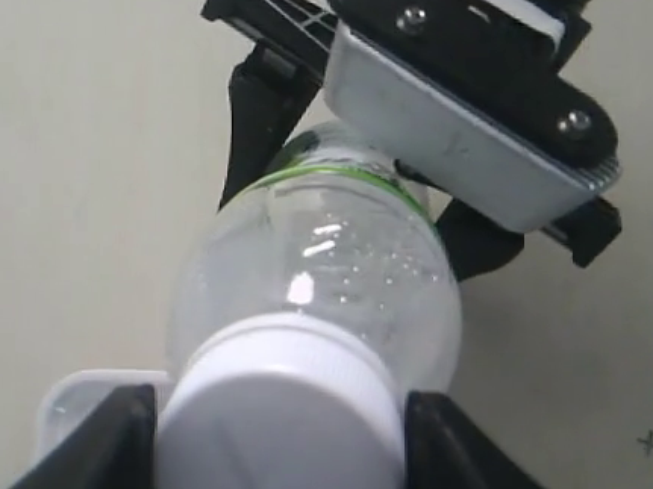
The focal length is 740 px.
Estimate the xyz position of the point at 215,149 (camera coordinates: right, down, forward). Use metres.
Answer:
(-0.054, -0.046, 0.360)

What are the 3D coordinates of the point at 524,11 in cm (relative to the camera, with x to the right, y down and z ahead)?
(5.1, -6.1, 20.0)

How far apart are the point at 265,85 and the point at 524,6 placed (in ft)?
0.31

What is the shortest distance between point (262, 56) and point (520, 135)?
117mm

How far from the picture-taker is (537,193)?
0.18m

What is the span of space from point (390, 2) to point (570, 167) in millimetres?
57

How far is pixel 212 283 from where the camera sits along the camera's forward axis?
0.15m

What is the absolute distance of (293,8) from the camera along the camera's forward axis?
261 millimetres

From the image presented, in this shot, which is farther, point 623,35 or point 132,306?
point 132,306

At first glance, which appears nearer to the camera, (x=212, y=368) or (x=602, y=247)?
(x=212, y=368)

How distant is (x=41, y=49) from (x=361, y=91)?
0.893 ft

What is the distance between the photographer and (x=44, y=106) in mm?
387

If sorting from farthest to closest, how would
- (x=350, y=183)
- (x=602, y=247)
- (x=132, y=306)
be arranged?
1. (x=132, y=306)
2. (x=602, y=247)
3. (x=350, y=183)

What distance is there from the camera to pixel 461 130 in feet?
0.58

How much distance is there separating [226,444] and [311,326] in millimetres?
22

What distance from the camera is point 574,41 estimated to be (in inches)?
8.71

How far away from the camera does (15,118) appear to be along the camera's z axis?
0.39 m

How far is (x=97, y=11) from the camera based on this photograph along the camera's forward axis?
0.39 meters

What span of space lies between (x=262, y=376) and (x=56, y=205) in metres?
0.31

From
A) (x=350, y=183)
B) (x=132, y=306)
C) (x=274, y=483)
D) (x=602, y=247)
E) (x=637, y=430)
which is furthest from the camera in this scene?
(x=132, y=306)

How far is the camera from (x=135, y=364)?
1.174 feet

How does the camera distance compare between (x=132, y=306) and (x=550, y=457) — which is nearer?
(x=550, y=457)

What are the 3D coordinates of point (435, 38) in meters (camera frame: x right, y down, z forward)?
(0.025, -0.048, 0.177)
